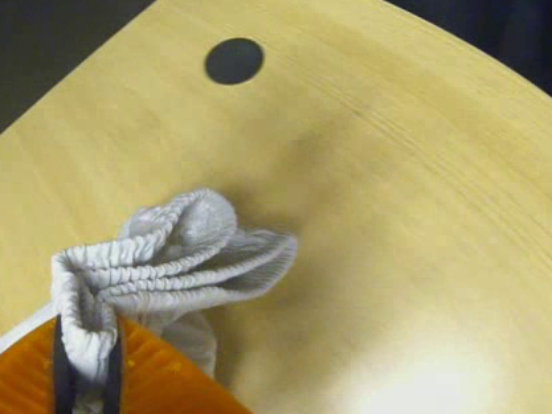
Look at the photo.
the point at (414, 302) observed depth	24.1 centimeters
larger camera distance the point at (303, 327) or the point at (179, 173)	the point at (179, 173)
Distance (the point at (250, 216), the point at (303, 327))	8.9 centimeters
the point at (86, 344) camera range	11.1 centimeters
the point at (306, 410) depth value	22.3 centimeters
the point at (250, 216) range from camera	27.9 centimeters
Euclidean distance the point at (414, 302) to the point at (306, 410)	8.9 centimeters
